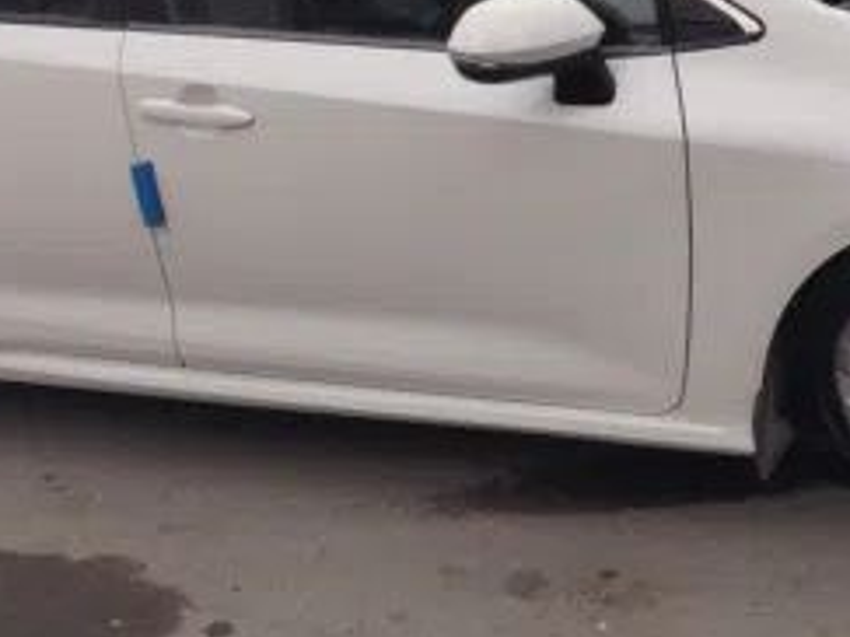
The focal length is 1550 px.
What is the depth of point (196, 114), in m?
2.857
